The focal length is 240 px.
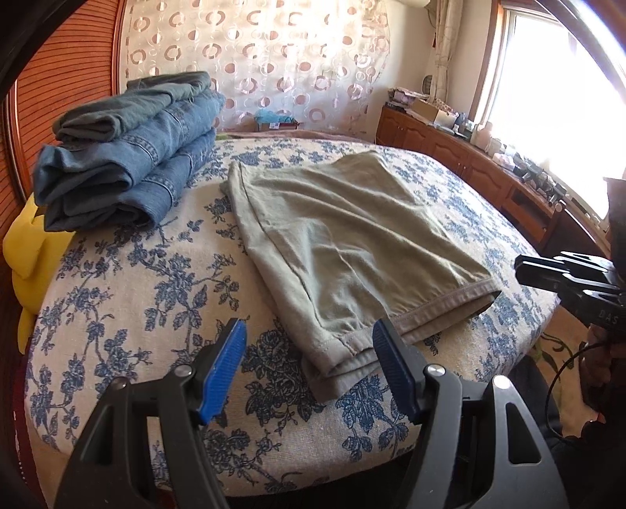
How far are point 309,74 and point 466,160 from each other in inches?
55.65

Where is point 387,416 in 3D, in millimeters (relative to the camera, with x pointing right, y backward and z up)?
(44, -113, -90)

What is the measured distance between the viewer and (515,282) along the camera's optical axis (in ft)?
0.727

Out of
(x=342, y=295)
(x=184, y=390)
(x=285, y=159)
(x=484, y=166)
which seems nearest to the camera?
(x=184, y=390)

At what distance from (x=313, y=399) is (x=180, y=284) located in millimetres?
122

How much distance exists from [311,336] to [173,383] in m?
0.076

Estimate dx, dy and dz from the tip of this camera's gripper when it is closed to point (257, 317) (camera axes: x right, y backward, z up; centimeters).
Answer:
(-3.5, -2.1, -0.3)

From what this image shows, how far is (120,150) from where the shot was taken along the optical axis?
13.5cm

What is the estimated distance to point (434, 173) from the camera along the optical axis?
1.413 feet

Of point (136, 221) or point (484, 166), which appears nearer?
point (136, 221)

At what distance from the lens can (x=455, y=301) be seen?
0.150 m

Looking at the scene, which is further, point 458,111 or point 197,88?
point 458,111

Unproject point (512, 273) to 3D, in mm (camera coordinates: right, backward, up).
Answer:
(266, -234, -17)

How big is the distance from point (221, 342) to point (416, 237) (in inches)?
7.36

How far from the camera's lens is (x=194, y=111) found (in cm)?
23.4

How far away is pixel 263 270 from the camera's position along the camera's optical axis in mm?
162

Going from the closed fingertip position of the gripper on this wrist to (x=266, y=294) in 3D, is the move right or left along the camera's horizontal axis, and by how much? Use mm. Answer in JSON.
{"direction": "left", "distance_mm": 31}

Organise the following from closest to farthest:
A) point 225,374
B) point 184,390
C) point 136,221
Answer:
point 184,390 → point 225,374 → point 136,221

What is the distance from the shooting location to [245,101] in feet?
5.309

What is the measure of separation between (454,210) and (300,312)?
0.314 m

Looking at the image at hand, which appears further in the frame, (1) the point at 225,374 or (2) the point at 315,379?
(2) the point at 315,379

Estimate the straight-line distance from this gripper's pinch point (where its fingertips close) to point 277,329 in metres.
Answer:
0.029

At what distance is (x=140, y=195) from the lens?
161mm

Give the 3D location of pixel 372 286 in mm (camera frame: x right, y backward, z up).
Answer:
(44, -166, -19)

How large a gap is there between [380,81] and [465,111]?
815mm

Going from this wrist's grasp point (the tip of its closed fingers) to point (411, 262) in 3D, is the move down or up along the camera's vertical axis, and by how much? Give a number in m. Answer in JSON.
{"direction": "up", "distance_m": 0.033}

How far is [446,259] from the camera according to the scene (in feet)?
0.609
